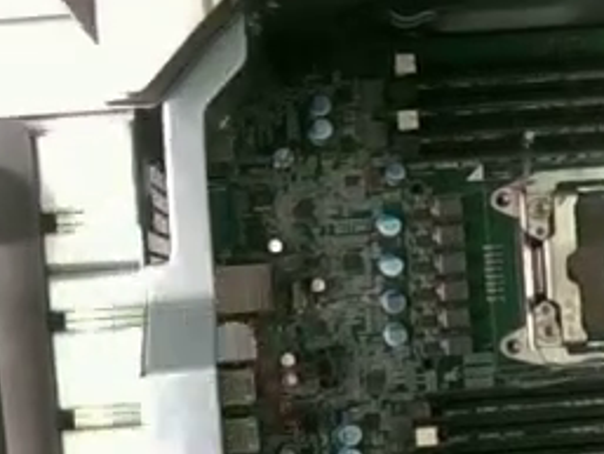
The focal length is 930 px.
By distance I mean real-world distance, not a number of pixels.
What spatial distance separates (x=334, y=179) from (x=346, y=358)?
2.69 inches

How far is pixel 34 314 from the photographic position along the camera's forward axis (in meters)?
0.364

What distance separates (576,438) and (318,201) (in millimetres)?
134

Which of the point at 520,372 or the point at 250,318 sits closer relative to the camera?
the point at 250,318

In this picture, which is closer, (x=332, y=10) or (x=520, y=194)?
(x=332, y=10)

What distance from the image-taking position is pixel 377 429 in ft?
1.147

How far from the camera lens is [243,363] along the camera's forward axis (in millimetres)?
335

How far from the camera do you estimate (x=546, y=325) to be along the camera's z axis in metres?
0.351

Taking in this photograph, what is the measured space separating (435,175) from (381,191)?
0.022m

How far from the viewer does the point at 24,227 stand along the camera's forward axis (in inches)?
14.44

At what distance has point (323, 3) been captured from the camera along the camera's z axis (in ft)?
1.030

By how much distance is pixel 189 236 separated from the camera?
0.720ft

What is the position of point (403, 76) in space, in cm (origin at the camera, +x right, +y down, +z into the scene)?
(3.7, -5.5, 34.5)

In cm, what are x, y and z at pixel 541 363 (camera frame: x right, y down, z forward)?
(9.1, 5.2, 35.0)

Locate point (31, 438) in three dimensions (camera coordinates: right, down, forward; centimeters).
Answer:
(-10.7, 8.4, 35.9)

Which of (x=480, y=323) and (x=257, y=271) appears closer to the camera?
(x=257, y=271)

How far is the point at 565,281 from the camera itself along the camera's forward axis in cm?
35.1

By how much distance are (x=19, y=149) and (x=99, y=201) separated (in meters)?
0.037

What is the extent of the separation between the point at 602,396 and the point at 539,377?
0.99 inches

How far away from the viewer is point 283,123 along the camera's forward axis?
358 millimetres

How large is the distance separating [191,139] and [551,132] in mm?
183
